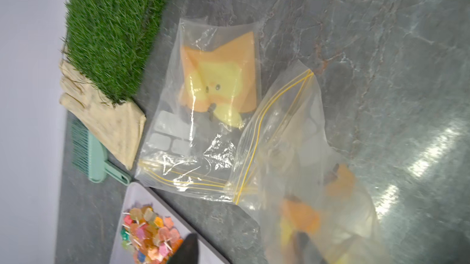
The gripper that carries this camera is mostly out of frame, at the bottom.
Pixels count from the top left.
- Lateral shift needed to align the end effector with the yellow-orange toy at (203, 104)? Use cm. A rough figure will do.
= left: 6
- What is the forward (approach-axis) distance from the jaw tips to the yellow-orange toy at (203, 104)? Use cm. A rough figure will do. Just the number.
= 22
